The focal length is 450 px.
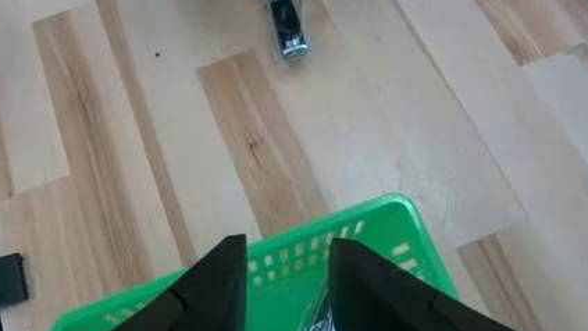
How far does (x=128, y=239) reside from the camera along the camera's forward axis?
0.232 m

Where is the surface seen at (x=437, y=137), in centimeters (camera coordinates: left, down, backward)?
(-7.9, -1.6, -26.2)

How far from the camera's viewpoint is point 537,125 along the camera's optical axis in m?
0.267

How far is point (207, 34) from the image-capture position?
0.911 ft

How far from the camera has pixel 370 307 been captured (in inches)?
3.14

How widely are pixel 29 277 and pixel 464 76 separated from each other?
0.268m

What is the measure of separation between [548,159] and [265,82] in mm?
162

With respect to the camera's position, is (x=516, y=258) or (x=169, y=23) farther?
(x=169, y=23)

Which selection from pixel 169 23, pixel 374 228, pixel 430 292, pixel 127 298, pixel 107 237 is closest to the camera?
pixel 430 292

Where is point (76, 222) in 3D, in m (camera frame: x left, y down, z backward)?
(0.118, 0.031, -0.234)

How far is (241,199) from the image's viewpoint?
0.798 ft

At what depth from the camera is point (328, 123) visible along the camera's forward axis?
26.1 centimetres

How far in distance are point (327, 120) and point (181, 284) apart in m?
0.196

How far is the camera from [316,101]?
266 mm

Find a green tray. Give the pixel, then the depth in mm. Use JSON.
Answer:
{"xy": [381, 226], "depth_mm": 199}

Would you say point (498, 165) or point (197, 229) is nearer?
point (197, 229)

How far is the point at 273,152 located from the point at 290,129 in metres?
0.016

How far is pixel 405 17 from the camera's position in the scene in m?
0.288
